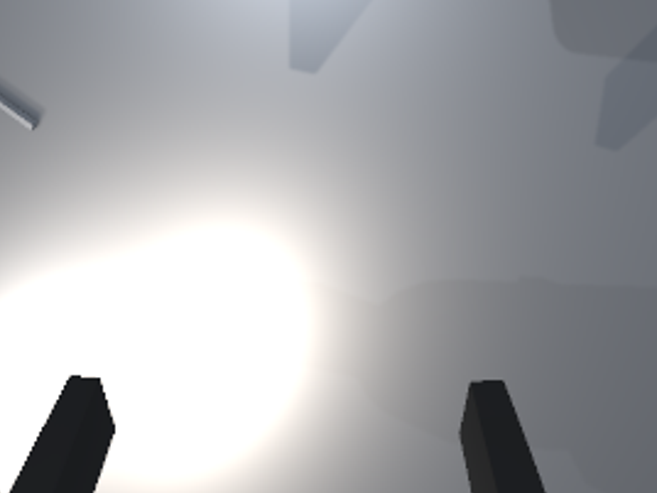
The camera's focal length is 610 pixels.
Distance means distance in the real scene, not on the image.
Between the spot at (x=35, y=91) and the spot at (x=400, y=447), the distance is 19.2 cm.
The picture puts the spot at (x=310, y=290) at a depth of 20.5 cm.
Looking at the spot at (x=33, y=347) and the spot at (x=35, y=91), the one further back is the spot at (x=33, y=347).
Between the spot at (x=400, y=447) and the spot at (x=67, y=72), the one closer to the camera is the spot at (x=67, y=72).
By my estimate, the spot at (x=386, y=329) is 20.8 cm from the camera.
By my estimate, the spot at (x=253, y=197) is 19.2 cm from the camera.
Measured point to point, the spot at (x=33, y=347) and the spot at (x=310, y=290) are 13.7 cm apart.
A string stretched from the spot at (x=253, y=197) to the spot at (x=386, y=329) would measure 6.4 cm.
